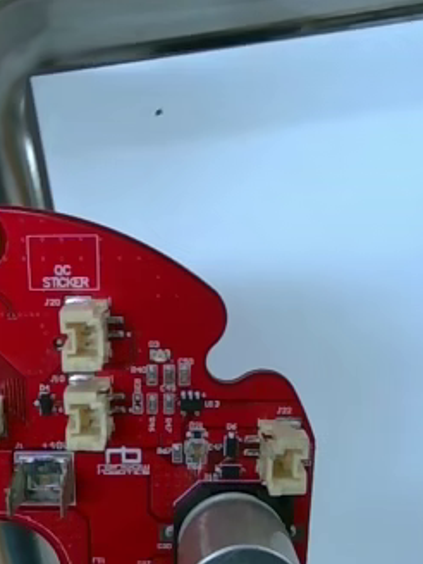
[request] Range to the round red circuit board near (28,413) in mm? Leave out the unit.
[reply] 96
[request] Is the spot at pixel (351,513) nearer to the point the photo was taken from than the spot at pixel (136,277)? Answer yes or no.
[reply] No
[request] Is the spot at pixel (193,38) less than 100 mm out from the lens? Answer yes or no.
[reply] No
[request] How much extra depth does the spot at pixel (253,107) have over the spot at pixel (200,528) in mm? Leave out the unit.
[reply] 113
[request] Tell me the distance between the camera and the spot at pixel (19,429). Give it in mm. Leave out the unit.
[reply] 96
[request] How far from the camera would you say the spot at pixel (30,382) is in mm? Leave out the unit.
[reply] 95
[request] What's the as-the-crow-flies distance from the round red circuit board near (28,413) to the spot at pixel (193,38) in mm? Leave out the unit.
[reply] 137
